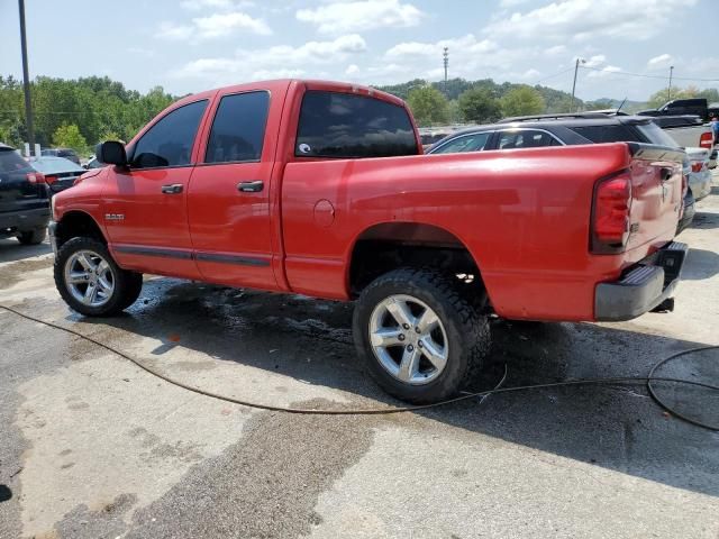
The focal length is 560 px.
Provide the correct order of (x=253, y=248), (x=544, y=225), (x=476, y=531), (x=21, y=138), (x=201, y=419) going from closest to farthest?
(x=476, y=531)
(x=544, y=225)
(x=201, y=419)
(x=253, y=248)
(x=21, y=138)

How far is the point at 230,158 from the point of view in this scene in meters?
4.27

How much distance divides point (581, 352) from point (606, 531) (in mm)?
2171

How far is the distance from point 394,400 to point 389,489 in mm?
943

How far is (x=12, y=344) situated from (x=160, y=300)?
154 centimetres

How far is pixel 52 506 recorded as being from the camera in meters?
2.61

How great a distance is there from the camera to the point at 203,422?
3355mm

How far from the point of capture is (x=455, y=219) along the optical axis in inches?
123

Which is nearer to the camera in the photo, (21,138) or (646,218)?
(646,218)

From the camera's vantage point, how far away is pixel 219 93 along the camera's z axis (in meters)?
4.50

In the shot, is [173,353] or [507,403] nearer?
[507,403]

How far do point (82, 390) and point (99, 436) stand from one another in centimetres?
75

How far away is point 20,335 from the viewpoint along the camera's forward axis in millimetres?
5070

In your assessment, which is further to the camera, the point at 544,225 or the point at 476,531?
the point at 544,225

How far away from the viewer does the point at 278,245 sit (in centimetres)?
392

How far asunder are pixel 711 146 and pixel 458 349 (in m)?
9.65

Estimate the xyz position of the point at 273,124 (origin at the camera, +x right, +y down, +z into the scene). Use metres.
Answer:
(-0.61, -1.04, 4.03)

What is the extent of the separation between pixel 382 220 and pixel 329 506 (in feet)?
5.32

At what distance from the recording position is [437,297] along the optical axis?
326 cm

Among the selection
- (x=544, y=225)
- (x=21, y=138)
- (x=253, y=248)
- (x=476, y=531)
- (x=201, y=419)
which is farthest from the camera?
(x=21, y=138)

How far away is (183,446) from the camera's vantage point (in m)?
3.11

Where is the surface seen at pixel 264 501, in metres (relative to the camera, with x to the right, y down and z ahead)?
(-0.44, 1.07, 2.60)

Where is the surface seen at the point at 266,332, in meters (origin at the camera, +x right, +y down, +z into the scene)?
(-0.81, 0.56, 4.95)
